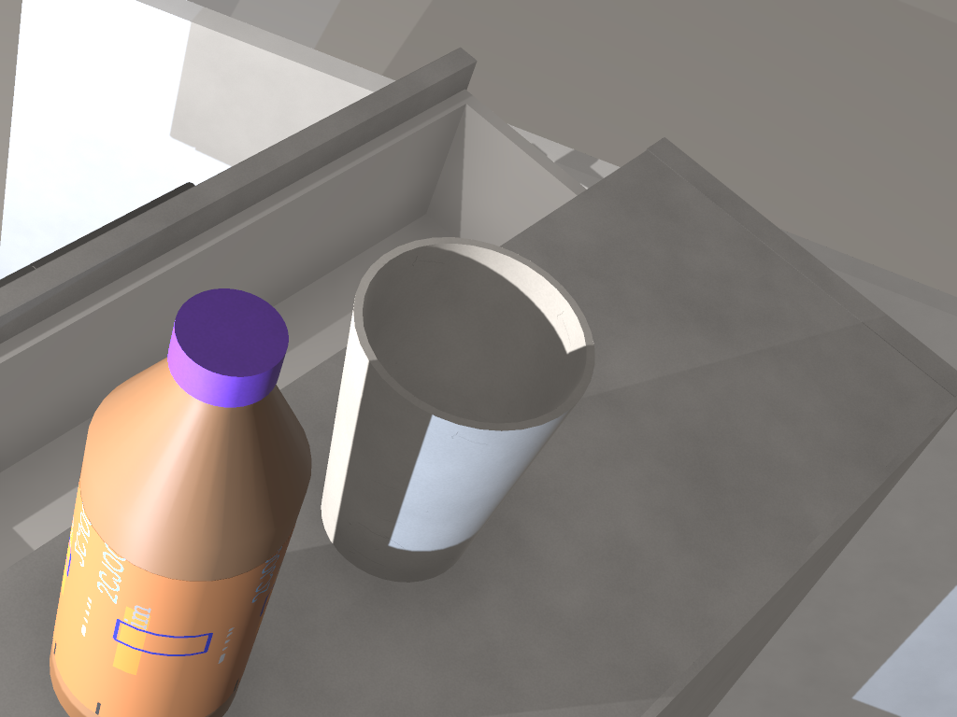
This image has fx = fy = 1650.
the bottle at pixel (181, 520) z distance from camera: 44.8 centimetres
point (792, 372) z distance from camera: 74.0 centimetres
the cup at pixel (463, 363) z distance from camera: 60.9 centimetres
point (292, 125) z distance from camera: 118.7 centimetres
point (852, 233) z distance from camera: 294.6 centimetres
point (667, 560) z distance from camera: 65.3 centimetres
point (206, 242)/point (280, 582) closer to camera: Point (280, 582)
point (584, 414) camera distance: 68.9 centimetres
